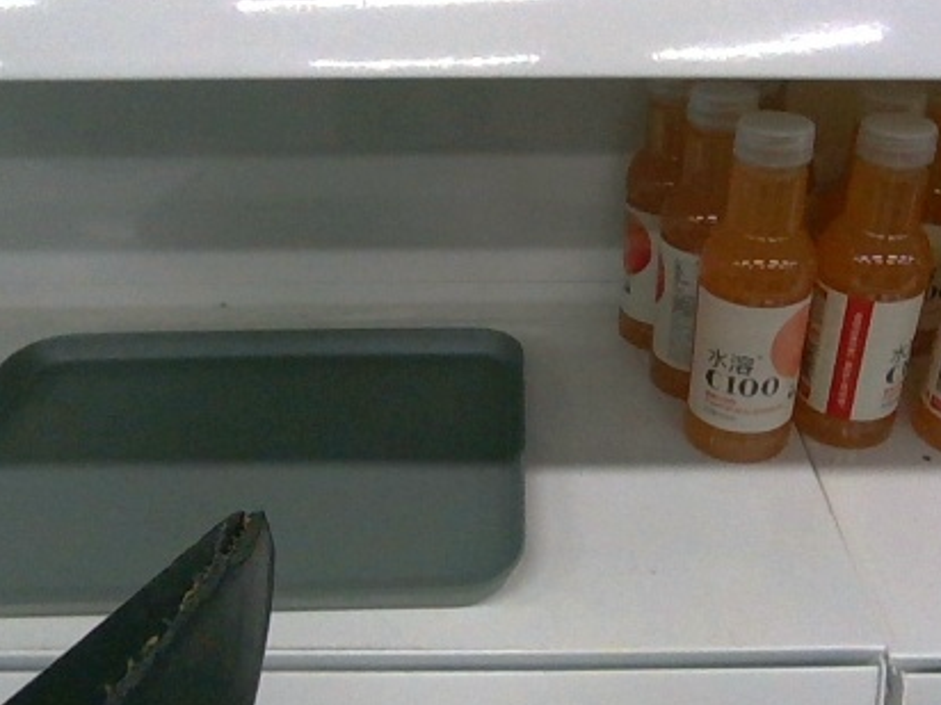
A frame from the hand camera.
### Along the approach vector, what's the offset from the TCP to the bottles seen at (x=894, y=290)? Report lengths in cm.
The gripper's remaining advance to be level with the bottles seen at (x=894, y=290) is 36.8 cm.

### What lateral correction lines the TCP up with the bottles seen at (x=894, y=290)? Report lengths in cm.
The left/right gap between the gripper fingers and the bottles seen at (x=894, y=290) measures 17.1 cm right.

